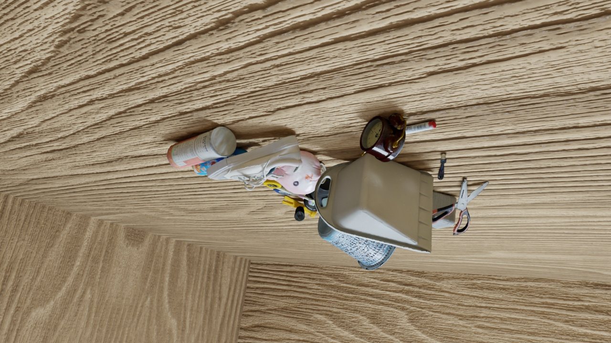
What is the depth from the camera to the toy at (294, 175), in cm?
111.0
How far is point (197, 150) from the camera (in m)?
1.040
